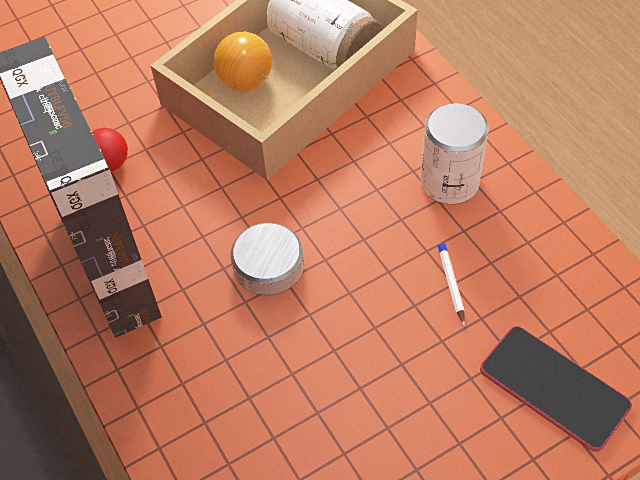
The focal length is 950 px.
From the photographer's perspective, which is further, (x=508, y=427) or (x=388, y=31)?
(x=388, y=31)

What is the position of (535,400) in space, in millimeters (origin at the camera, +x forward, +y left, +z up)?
(1017, -231, -172)

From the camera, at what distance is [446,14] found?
2.481 metres

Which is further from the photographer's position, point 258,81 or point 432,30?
point 432,30

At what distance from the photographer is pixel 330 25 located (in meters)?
1.239

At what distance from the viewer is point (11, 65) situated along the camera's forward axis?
946 millimetres

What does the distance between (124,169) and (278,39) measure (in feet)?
0.977

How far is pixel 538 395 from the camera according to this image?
1.020 meters

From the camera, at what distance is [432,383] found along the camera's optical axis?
1042mm

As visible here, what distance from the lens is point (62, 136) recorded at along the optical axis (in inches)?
35.10

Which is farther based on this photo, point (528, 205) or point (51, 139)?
point (528, 205)

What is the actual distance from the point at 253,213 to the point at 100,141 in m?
0.210

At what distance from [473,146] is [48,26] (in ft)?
2.206

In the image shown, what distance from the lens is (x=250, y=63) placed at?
1.231 metres

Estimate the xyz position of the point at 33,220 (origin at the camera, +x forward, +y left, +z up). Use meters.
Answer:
(1.185, 0.358, 0.024)

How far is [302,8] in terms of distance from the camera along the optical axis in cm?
125.8

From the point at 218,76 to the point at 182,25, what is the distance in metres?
0.161
